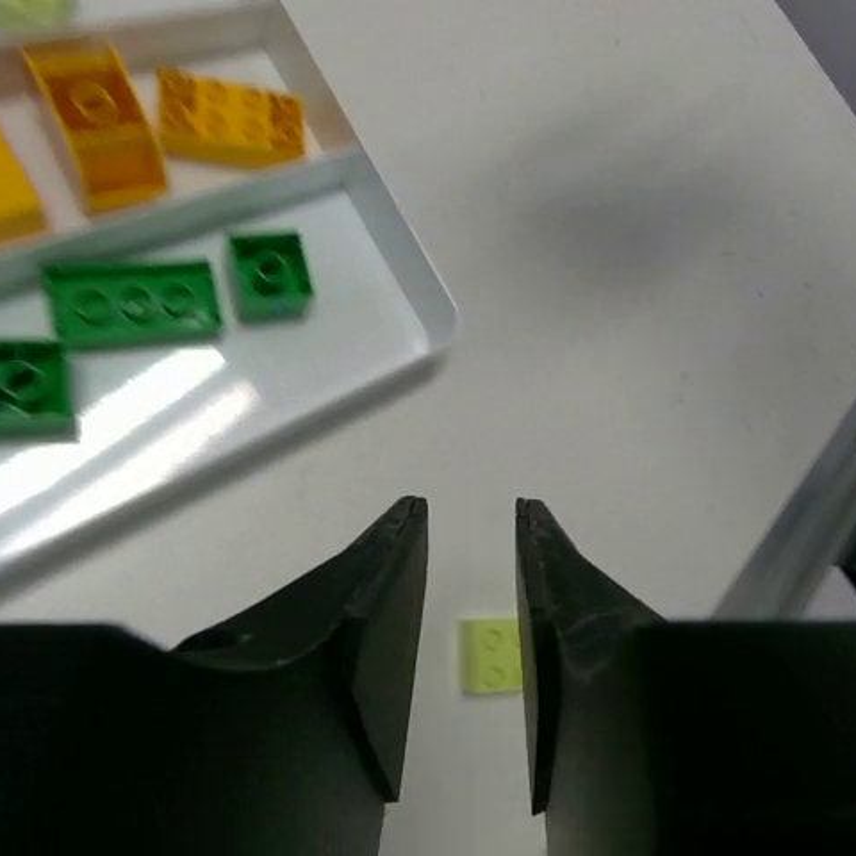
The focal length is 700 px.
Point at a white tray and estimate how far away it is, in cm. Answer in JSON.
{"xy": [170, 414], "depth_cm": 29.2}
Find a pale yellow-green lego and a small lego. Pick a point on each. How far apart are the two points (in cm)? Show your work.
Pale yellow-green lego: at (491, 641), depth ≈ 31.6 cm
Small lego: at (213, 120), depth ≈ 30.9 cm
Difference across the image ≈ 26.4 cm
Depth difference = 31.6 − 30.9 = 0.7 cm
Straight-line distance = √(difference across the image² + depth difference²) = √(26.4² + 0.7²) = 26.4 cm
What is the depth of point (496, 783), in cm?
32.1
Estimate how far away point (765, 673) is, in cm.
3.3
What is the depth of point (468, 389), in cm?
36.0
